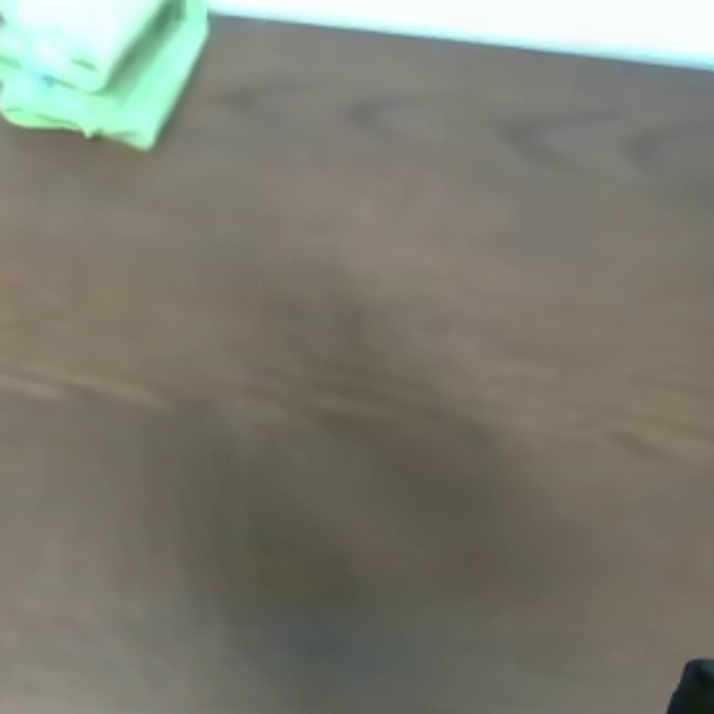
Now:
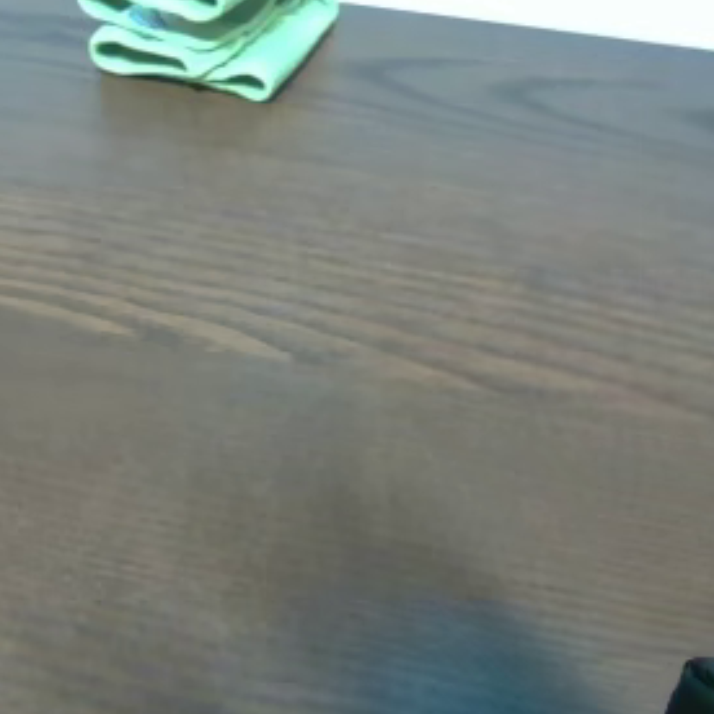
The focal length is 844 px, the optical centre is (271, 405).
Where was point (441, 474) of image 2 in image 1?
[285, 496]
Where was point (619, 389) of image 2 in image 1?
[412, 414]
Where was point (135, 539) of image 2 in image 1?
[85, 564]
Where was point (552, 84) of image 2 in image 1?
[391, 102]
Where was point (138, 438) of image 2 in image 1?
[79, 487]
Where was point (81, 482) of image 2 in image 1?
[44, 525]
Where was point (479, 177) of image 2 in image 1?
[325, 216]
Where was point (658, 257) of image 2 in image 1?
[455, 288]
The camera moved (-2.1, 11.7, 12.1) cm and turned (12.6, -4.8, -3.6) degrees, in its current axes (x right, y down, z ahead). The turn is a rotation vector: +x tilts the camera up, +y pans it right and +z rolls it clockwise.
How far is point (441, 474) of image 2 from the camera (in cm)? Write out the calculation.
In image 1: (285, 496)
Lens distortion: small
Corrected for the turn = (285, 496) rotated by (-12.6, 4.8, 3.6) degrees = (347, 696)
Parallax in y = 696 − 474 = 222 px
Pixels from centre = 696 − 405 = 291 px
Depth = (focal length × move down − pixels from centre × move ahead) ÷ parallax = (844 × 11.7 − 291 × 12.1) ÷ 222 = (9874.8 − 3521.1) ÷ 222 = 6353.7 ÷ 222 = 28.6 cm
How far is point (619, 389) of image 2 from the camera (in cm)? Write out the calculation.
In image 1: (412, 414)
Lens distortion: small
Corrected for the turn = (412, 414) rotated by (-12.6, 4.8, 3.6) degrees = (484, 617)
Parallax in y = 617 − 389 = 228 px
Pixels from centre = 617 − 405 = 212 px
Depth = (focal length × move down − pixels from centre × move ahead) ÷ parallax = (844 × 11.7 − 212 × 12.1) ÷ 228 = (9874.8 − 2565.2) ÷ 228 = 7309.6 ÷ 228 = 32.1 cm
